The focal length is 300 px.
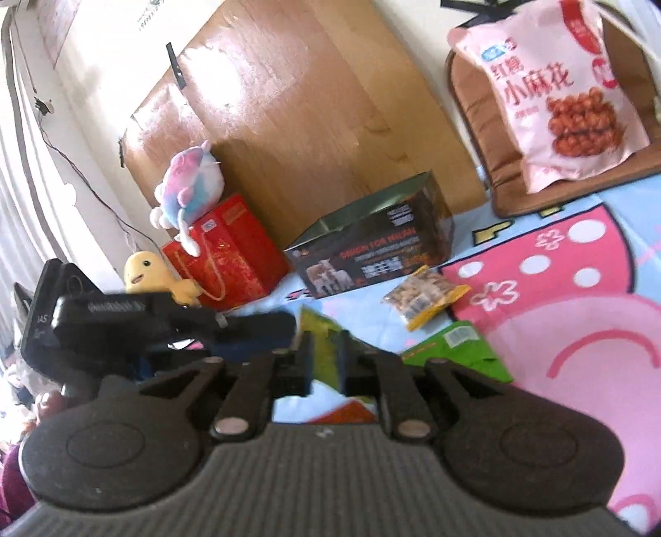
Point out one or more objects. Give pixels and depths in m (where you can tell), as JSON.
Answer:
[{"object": "open dark box", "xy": [372, 247], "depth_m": 0.350}, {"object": "brown cushion", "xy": [474, 136], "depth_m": 0.391}, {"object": "green packet", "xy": [322, 351]}, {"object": "wooden headboard", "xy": [310, 123], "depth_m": 0.477}, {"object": "pastel plush", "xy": [190, 186], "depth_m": 0.506}, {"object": "yellow plush", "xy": [144, 276], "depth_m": 0.550}]

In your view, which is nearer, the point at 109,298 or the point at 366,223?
the point at 109,298

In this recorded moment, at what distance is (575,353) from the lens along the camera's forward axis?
0.133 meters

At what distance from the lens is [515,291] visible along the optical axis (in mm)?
212

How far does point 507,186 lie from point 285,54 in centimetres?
40.3

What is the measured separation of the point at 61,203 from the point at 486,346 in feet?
3.749

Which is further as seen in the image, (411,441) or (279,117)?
(279,117)

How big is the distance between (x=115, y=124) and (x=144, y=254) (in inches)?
16.88

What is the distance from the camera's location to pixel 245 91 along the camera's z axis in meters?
0.482

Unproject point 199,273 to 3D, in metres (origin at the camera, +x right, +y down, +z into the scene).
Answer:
(-0.257, 0.017, 0.610)

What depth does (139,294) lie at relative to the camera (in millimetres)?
124

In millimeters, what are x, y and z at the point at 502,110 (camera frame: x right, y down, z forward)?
(229, -197, 309)

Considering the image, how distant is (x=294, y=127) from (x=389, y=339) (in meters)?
0.394

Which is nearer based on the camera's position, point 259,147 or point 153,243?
point 259,147

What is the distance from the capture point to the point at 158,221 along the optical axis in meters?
0.603

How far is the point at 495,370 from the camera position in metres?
0.153

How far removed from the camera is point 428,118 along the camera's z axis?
40.5 cm

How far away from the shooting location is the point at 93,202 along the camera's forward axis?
0.747 meters
